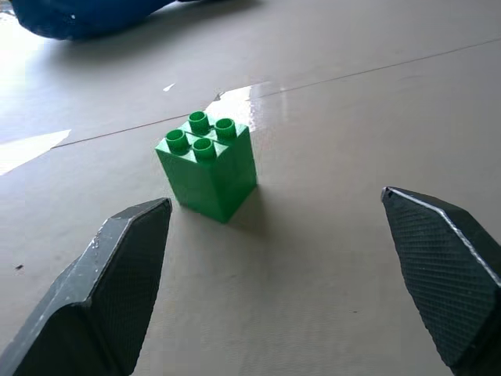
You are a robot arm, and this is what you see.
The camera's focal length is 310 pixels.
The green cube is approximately 0.055 m in width.
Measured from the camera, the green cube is 0.141 m away.
